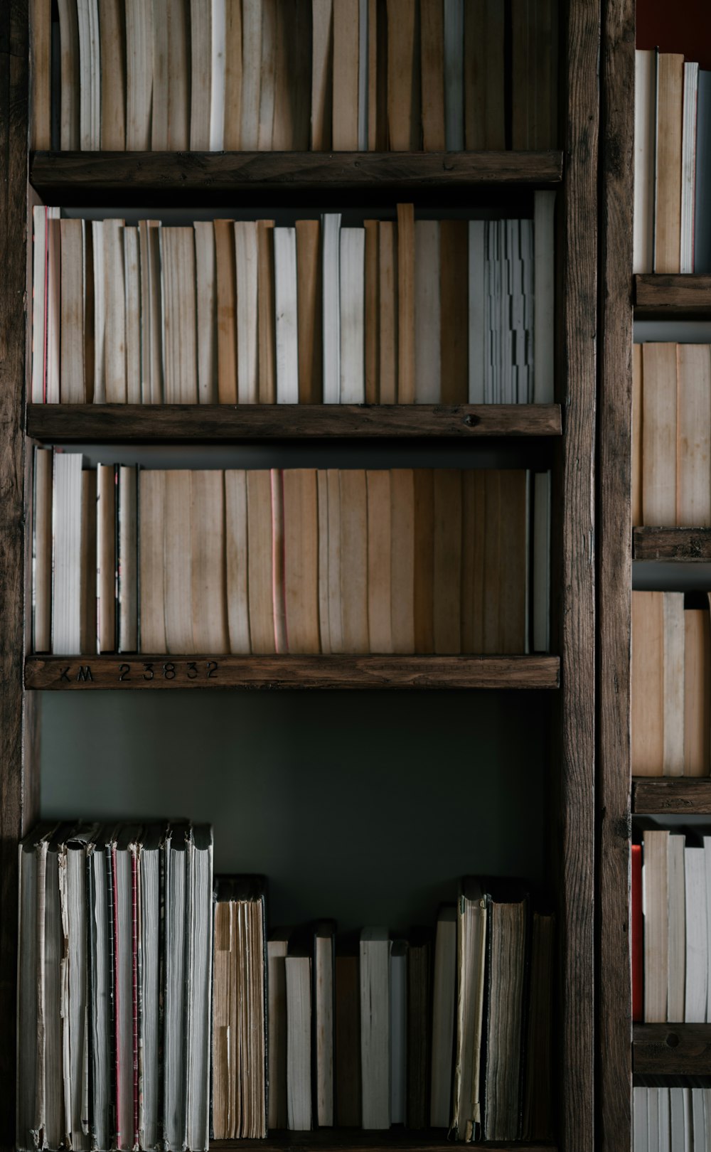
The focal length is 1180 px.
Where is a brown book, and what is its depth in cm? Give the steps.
Position in the image: (668, 163)
Opposite edges: (666, 271), (671, 52)
Size in the image = sqrt((671 - 666)**2 + (271 - 52)**2) = 219 px
Real size ~ 22.4 cm
Depth = focal length * real size / size in the image = 1180 * 22.4 / 219 = 120.7 cm
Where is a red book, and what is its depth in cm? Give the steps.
Position in the image: (636, 932)
Opposite edges: (636, 845), (636, 1020)
Size in the image = 1020 - 845 = 175 px
Real size ~ 17.9 cm
Depth = focal length * real size / size in the image = 1180 * 17.9 / 175 = 120.7 cm
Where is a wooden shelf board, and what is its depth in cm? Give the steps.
Position in the image: (291, 672)
Opposite edges: (24, 672), (559, 672)
Size in the image = 559 - 24 = 535 px
Real size ~ 53.2 cm
Depth = focal length * real size / size in the image = 1180 * 53.2 / 535 = 117.3 cm
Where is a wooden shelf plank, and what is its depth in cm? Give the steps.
Position in the image: (284, 174)
Opposite edges: (30, 174), (560, 169)
Size in the image = sqrt((560 - 30)**2 + (174 - 169)**2) = 530 px
Real size ~ 53.4 cm
Depth = focal length * real size / size in the image = 1180 * 53.4 / 530 = 118.9 cm
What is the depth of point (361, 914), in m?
1.329
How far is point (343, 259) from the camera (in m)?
1.217
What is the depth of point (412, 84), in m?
1.216
